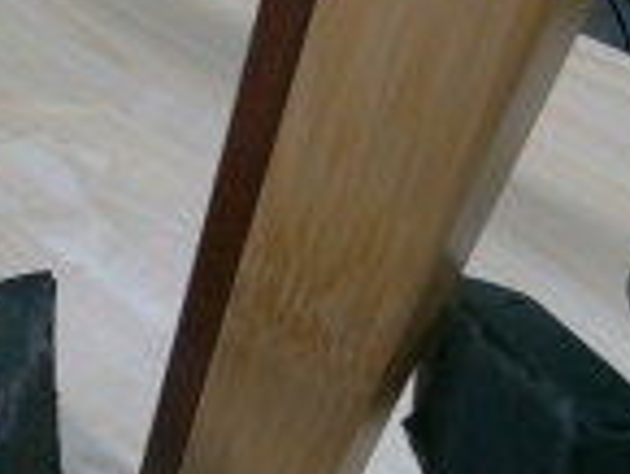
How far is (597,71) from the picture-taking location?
1.180ft

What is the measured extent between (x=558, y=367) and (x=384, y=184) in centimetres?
2.3

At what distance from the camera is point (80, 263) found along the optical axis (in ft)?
0.947

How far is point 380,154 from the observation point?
0.071 meters

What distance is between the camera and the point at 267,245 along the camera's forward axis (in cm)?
9.3

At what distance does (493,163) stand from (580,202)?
0.263m

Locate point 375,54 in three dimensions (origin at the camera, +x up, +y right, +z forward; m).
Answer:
(0.015, 0.005, 0.079)

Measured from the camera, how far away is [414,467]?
25.8cm

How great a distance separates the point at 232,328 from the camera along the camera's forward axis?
10.0 cm

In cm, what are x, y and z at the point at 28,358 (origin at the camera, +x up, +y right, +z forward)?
(-1.1, -2.5, 8.0)

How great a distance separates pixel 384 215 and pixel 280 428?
0.038 m

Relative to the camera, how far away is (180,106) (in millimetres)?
334

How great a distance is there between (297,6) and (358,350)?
0.029 meters

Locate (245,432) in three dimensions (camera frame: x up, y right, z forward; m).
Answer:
(-0.022, -0.008, 0.106)

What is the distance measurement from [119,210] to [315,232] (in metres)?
0.226

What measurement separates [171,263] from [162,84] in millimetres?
80

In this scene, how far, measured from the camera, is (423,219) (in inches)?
2.70

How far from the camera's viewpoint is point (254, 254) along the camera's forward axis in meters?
0.094

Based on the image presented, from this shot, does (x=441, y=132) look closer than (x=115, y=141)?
Yes
